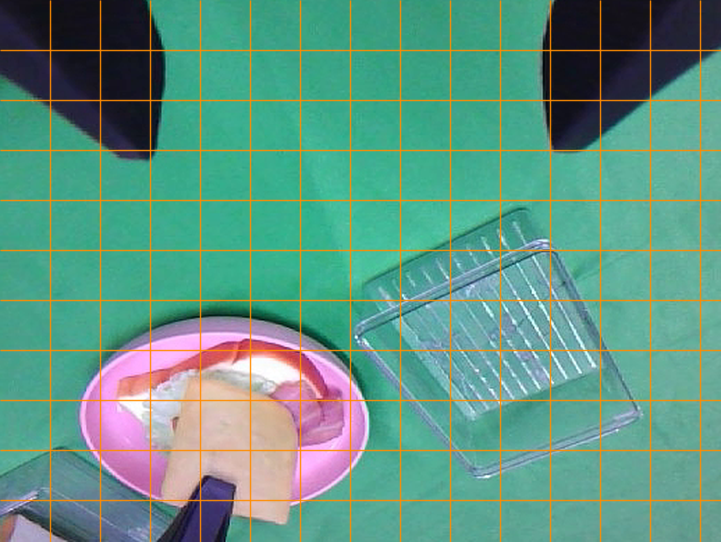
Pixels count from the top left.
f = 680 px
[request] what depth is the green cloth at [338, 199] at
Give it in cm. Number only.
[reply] 42.2
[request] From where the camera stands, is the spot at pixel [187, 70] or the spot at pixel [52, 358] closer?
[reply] spot at pixel [187, 70]
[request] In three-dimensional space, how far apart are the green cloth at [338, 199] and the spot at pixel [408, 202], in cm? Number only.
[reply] 4.3
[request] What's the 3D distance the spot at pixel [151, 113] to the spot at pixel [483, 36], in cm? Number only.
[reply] 28.5
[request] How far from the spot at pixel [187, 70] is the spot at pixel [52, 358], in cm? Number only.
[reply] 24.9
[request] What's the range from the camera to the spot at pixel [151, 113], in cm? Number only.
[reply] 11.5
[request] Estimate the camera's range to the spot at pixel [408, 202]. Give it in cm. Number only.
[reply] 42.5
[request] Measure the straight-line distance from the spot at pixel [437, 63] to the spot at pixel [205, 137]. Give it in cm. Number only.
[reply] 13.5
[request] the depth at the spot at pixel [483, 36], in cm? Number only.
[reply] 36.4
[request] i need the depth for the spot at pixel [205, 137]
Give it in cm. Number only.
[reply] 39.1
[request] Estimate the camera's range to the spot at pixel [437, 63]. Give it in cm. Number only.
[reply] 37.1
